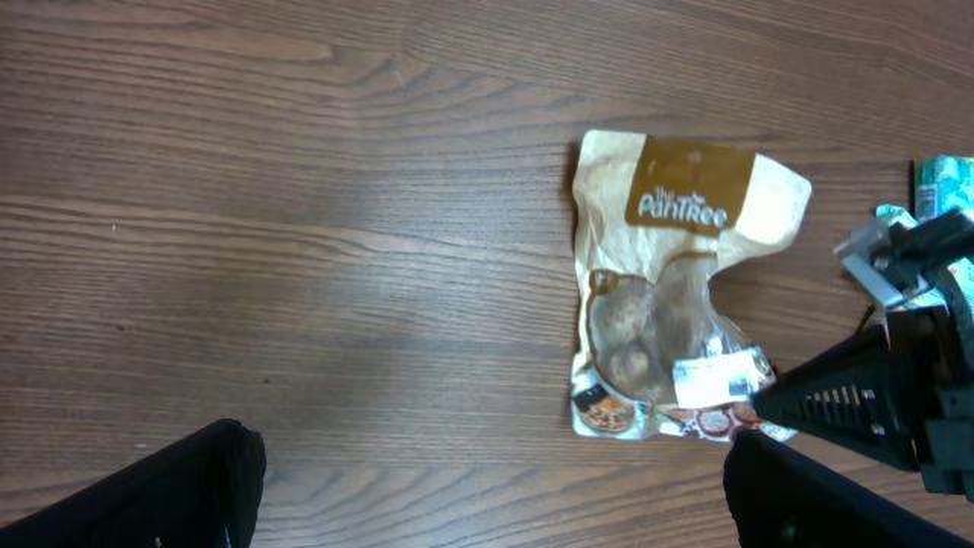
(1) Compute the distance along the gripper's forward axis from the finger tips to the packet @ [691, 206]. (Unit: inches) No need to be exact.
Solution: Close to 10 inches.
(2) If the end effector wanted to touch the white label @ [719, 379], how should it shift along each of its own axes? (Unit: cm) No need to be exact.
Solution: It's 16 centimeters to the right, 14 centimeters down and 20 centimeters forward in the gripper's frame.
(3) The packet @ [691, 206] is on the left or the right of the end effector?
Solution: I'd say right.
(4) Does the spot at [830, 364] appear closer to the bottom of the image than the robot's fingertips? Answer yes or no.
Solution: No.
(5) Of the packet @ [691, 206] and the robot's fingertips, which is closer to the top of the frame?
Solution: The packet @ [691, 206] is closer to the top edge than the robot's fingertips.
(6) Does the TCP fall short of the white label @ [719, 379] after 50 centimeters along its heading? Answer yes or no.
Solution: no
